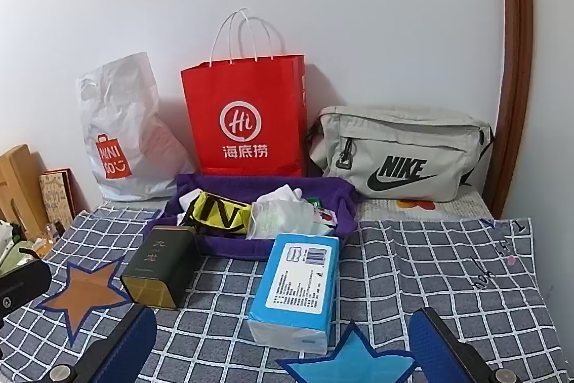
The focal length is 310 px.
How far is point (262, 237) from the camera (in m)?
0.505
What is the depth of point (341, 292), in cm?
42.3
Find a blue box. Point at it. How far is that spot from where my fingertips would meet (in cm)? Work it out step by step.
Where the fingertips would meet: pixel (286, 306), depth ~ 12.9 cm
Blue box: pixel (289, 315), depth ~ 33.1 cm
Forward = object depth - fingertip depth = 33.1 - 12.9 = 20.2 cm
Right of the fingertips ~ 0.6 cm
Down from the fingertips ~ 6.7 cm
Total distance = sqrt(forward**2 + right**2 + down**2) = sqrt(20.2**2 + 0.6**2 + 6.7**2) = 21.3 cm
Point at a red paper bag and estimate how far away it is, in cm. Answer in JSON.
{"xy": [244, 105], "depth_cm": 56.9}
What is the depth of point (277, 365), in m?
0.335
